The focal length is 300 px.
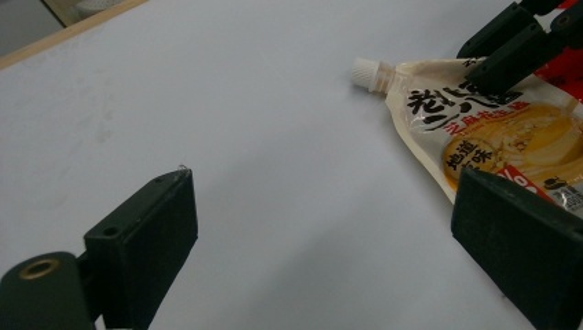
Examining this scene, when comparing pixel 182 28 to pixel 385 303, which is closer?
pixel 385 303

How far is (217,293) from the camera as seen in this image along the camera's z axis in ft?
0.478

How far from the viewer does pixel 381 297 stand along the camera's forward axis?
13.2 centimetres

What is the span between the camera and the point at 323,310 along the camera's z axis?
0.438 ft

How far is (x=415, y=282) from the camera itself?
133 millimetres

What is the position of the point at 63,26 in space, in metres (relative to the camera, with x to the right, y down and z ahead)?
(-0.857, -0.520, 1.112)

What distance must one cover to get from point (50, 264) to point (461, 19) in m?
0.280

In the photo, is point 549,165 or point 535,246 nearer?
point 535,246

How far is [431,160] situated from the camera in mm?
162

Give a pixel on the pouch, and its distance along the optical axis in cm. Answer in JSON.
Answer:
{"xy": [495, 138], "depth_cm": 14.3}

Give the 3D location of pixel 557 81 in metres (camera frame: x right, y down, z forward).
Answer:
(0.147, -0.046, 0.164)

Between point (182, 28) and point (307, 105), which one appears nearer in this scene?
point (307, 105)

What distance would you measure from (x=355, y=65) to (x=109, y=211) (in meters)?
0.183

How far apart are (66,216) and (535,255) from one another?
0.232 m

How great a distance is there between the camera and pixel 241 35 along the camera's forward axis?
0.881 feet

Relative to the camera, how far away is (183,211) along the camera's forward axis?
0.088 m

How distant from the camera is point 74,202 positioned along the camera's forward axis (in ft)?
0.633
